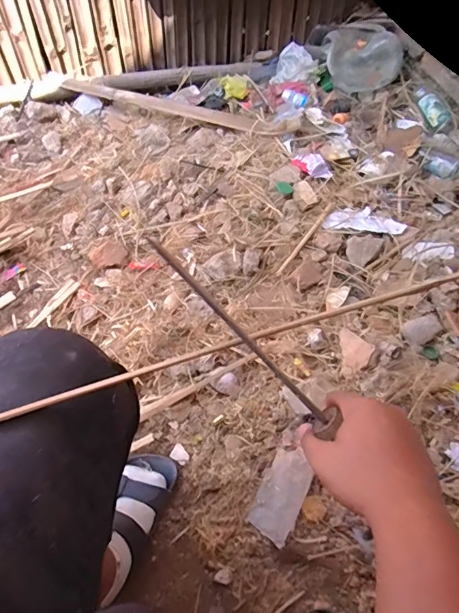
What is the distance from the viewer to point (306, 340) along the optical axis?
0.872 meters

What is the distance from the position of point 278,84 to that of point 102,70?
1.718ft

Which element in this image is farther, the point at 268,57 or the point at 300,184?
the point at 268,57

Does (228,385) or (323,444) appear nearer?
(323,444)

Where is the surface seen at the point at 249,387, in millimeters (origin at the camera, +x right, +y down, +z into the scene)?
(37, 151, 832)

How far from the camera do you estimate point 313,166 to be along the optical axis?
113.1 cm

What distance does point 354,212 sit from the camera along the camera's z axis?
108.3 centimetres

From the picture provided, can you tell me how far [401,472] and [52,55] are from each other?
4.462ft

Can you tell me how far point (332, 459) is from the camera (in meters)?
0.355

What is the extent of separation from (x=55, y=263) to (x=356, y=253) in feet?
2.224

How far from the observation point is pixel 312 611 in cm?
66.5

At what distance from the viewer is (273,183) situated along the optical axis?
112.4cm

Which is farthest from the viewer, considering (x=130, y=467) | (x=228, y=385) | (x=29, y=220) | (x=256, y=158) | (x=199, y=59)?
(x=199, y=59)

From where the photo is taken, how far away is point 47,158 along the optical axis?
117.2cm

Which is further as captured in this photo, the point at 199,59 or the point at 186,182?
the point at 199,59

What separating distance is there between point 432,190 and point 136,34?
92.6cm

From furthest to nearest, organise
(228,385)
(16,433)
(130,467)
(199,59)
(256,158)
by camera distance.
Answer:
(199,59)
(256,158)
(228,385)
(130,467)
(16,433)

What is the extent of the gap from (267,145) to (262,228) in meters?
0.306

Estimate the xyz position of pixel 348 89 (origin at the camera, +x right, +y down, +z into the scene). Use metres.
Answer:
(0.364, -0.661, 1.360)

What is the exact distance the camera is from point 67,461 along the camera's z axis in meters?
0.377

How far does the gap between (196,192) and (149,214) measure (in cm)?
13.3

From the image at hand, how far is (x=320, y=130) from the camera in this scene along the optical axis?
1.253 metres

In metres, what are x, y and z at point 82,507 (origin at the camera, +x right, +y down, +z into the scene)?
(-0.127, 0.175, 0.388)
